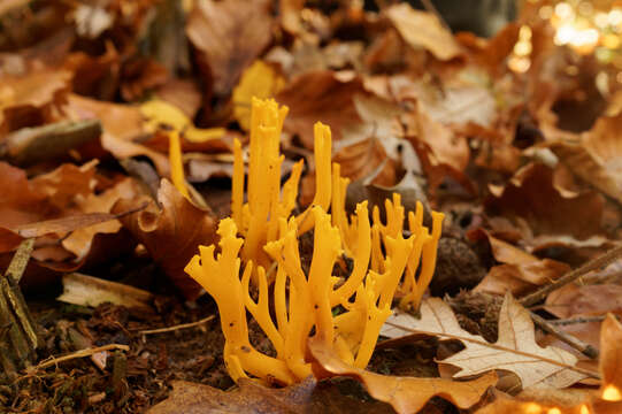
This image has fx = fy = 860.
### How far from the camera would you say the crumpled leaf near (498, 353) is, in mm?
approximately 241 mm

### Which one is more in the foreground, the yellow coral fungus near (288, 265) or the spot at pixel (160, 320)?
the yellow coral fungus near (288, 265)

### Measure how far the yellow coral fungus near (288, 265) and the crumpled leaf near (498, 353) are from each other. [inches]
approximately 2.7 in

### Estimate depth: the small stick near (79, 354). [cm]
approximately 24.4 cm

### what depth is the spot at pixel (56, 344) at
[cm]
approximately 25.1 cm

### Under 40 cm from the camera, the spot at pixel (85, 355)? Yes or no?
yes

